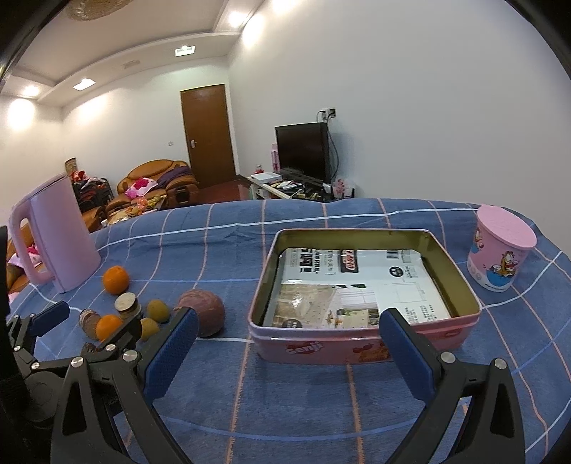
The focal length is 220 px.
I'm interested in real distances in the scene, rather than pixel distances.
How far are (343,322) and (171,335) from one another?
163 mm

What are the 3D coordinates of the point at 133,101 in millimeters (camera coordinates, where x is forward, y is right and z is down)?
(2584, -2813, -2635)

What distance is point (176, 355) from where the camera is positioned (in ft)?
0.252

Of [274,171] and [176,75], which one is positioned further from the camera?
[176,75]

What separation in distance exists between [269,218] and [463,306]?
10.57 inches

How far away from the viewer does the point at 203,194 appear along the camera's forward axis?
3644mm

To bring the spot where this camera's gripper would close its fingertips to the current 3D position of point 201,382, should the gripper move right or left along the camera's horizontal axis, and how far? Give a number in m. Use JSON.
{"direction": "left", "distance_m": 0.075}

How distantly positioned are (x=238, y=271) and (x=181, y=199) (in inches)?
121.57

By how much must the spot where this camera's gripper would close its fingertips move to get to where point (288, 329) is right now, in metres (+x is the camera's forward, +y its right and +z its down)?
(0.016, -0.001, 0.021)

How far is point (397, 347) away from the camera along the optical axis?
0.272ft

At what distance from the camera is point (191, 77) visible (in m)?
2.942

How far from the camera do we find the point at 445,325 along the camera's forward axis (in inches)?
4.99

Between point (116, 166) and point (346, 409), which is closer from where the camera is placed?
point (346, 409)

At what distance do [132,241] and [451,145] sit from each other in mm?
1210

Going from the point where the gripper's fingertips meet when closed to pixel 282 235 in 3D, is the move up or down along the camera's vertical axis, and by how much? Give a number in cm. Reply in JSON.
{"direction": "up", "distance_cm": 5.0}

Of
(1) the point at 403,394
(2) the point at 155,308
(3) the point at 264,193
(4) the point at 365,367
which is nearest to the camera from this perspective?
(1) the point at 403,394

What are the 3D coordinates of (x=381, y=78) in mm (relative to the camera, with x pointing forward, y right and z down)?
(898, 539, -963)

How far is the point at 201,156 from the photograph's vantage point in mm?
3728

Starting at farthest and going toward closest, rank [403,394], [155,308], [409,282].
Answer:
[409,282] → [155,308] → [403,394]

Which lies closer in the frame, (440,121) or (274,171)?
(440,121)

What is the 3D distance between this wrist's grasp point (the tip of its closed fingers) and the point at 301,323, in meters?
0.083

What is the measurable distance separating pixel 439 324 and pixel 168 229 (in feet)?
1.248

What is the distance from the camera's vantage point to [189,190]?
2.925m

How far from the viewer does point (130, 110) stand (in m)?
2.633

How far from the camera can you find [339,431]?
0.109 meters

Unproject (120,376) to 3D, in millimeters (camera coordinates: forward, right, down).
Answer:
(47, -56, 43)

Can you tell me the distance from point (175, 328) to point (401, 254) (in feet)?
0.907
